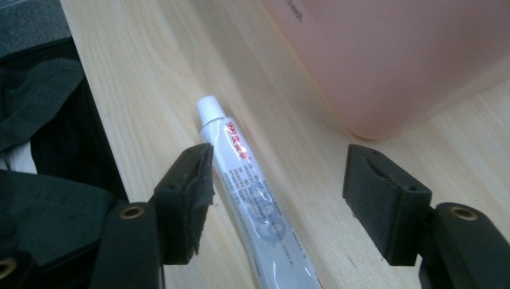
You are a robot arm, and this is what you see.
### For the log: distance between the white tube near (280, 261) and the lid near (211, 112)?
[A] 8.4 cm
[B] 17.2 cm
A

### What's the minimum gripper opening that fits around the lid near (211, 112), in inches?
0.5 in.

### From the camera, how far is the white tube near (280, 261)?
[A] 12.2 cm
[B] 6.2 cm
A

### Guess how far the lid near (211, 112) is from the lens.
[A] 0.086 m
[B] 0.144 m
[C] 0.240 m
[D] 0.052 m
B

